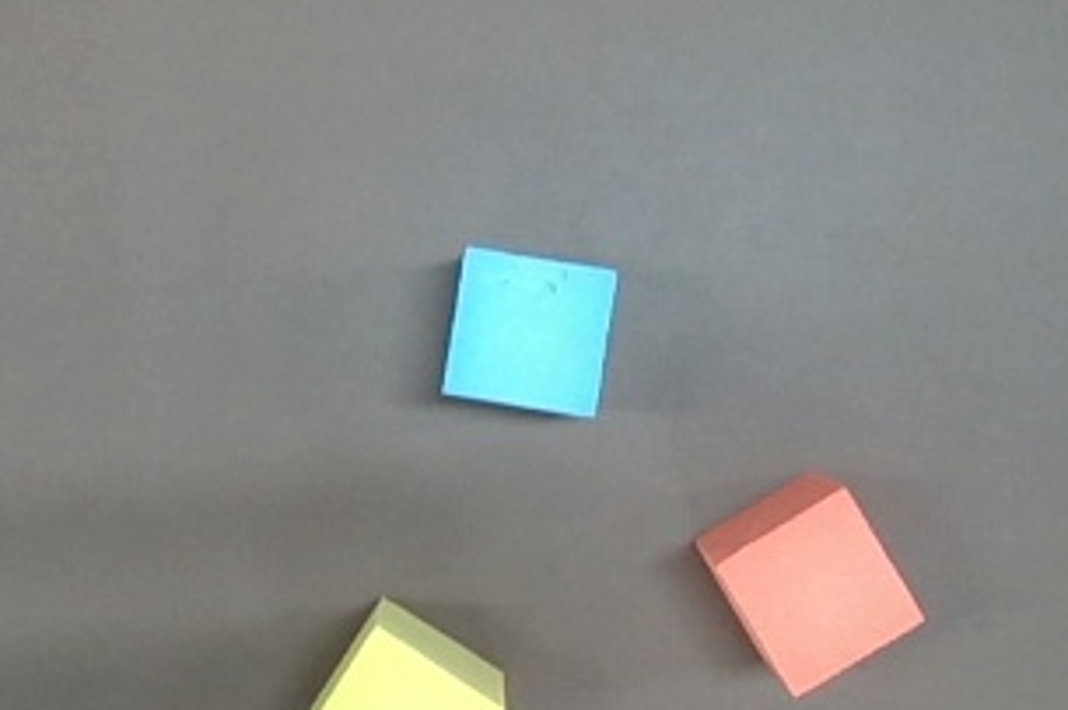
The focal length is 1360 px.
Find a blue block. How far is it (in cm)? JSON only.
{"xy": [534, 320], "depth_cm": 53.3}
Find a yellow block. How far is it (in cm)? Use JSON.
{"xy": [407, 708], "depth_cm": 53.4}
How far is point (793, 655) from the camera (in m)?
0.541
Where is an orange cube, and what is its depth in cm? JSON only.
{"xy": [814, 585], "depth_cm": 53.9}
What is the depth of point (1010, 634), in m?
0.589
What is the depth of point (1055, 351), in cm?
58.7
